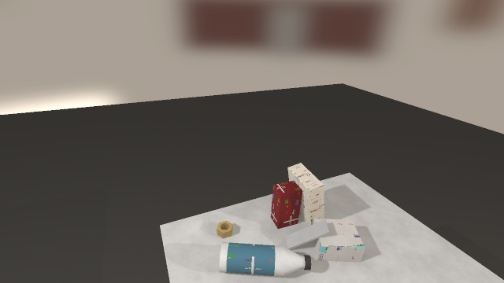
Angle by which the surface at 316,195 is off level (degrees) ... 90°
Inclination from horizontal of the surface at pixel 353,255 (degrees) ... 90°
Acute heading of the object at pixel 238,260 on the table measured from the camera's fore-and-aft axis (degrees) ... 88°
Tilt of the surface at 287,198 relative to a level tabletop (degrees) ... 89°
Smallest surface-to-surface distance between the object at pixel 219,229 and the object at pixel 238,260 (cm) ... 5 centimeters
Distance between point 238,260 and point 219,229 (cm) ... 13 centimeters
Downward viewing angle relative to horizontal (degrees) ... 26°
